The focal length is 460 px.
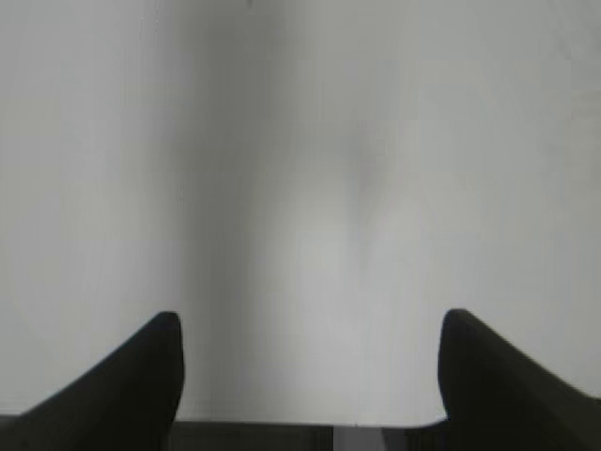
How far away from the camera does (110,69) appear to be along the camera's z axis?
0.29 m

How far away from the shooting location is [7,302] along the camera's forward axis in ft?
1.05

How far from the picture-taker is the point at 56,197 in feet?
1.01

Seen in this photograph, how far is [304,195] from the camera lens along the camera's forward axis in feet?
0.98

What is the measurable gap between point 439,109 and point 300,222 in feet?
0.37

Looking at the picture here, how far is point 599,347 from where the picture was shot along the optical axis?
30.1 centimetres

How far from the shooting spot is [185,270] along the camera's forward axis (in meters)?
0.31

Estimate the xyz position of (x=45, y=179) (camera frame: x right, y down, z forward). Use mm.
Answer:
(-167, -20, 306)

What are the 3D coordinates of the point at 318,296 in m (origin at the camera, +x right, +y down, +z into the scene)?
(0.012, 0.058, 0.308)

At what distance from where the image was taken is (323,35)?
0.930 feet

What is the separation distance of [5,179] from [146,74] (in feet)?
0.39

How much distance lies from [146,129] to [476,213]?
217 millimetres

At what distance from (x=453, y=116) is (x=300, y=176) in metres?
0.10

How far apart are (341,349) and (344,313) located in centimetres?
2.5

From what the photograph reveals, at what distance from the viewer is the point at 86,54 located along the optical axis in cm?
29.3

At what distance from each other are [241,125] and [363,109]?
7.8cm

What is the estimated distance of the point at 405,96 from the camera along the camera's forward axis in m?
0.29

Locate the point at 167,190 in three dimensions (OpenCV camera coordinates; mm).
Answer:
(-87, -13, 303)
